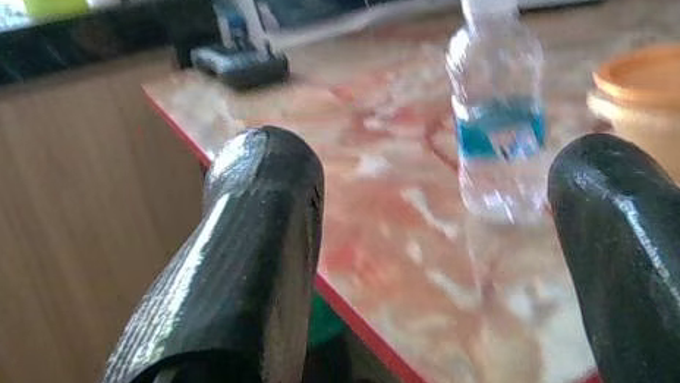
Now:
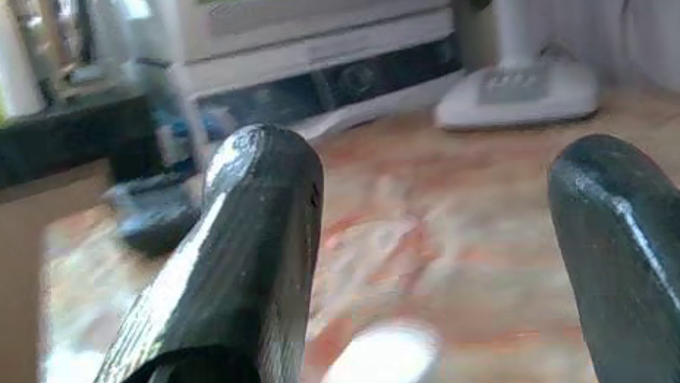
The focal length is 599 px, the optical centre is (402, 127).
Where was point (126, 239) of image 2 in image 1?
[223, 77]
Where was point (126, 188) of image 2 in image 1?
[209, 49]
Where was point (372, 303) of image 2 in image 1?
[430, 98]
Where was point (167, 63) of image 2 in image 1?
out of view
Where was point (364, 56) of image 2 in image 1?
out of view
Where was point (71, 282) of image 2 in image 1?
[183, 107]
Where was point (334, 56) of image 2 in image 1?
out of view
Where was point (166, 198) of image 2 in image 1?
[247, 54]
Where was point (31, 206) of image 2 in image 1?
[113, 82]
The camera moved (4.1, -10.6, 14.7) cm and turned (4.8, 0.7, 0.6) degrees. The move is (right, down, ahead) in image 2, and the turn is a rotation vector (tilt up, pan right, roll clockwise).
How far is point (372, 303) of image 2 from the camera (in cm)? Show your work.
Match in image 1: (430, 98)
Lens distortion: small
With the camera's turn undone = (430, 98) rotated by (-4.8, -0.7, -0.6) degrees = (423, 148)
Shift in y = 148 - 303 = -155 px
Pixels from centre = 148 - 127 = 21 px
Depth = (focal length * move down - pixels from centre * move ahead) / shift = (599 * (-10.6) - 21 * 14.7) / (-155) = (-6349.4 - 308.7) / (-155) = -6658.1 / (-155) = 43.0 cm
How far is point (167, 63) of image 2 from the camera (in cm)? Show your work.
Match in image 1: out of view, so can't triangulate
Depth ≈ 99.0 cm
